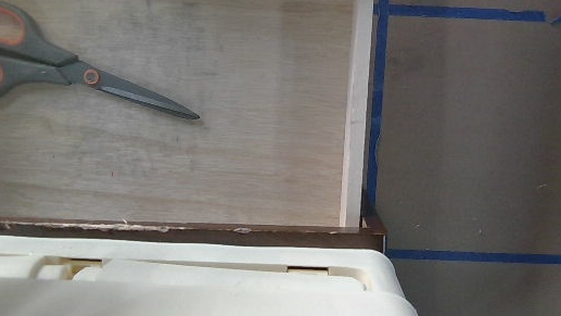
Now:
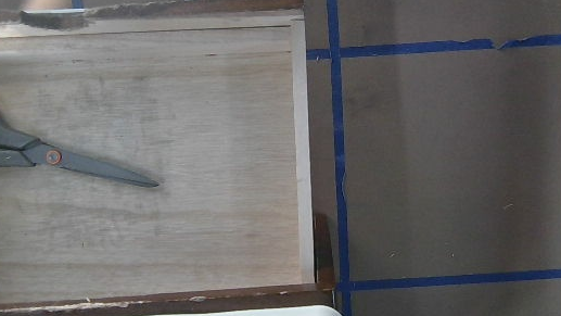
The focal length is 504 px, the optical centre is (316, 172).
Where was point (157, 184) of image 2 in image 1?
[198, 116]
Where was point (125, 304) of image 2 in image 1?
[165, 229]
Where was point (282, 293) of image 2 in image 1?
[332, 233]
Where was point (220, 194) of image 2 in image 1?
[262, 135]
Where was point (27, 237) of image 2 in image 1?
[54, 159]
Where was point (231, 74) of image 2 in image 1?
[286, 10]
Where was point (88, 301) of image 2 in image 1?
[125, 223]
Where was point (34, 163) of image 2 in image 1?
[70, 81]
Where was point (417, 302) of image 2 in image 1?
[437, 276]
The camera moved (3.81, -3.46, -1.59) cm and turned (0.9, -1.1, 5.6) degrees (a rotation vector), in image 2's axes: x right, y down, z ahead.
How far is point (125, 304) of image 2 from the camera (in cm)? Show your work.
In image 1: (165, 229)
Lens distortion: small
Corrected for the turn = (165, 229) rotated by (-0.9, 1.1, -5.6) degrees = (182, 251)
Parallax in x = 182 - 125 = 57 px
Pixels from centre = 182 - 316 = -134 px
Depth = (focal length × move right - pixels from centre × move ahead) / parallax = (504 × 3.81 - (-134) × (-1.59)) / 57 = (1920.24 - 213.06) / 57 = 1707.18 / 57 = 30.0 cm
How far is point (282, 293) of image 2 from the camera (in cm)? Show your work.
In image 1: (332, 233)
Lens distortion: small
Corrected for the turn = (332, 233) rotated by (-0.9, 1.1, -5.6) degrees = (348, 239)
Parallax in x = 348 - 282 = 66 px
Pixels from centre = 348 - 316 = 32 px
Depth = (focal length × move right - pixels from centre × move ahead) / parallax = (504 × 3.81 - 32 × (-1.59)) / 66 = (1920.24 - (-50.88)) / 66 = 1971.12 / 66 = 29.9 cm
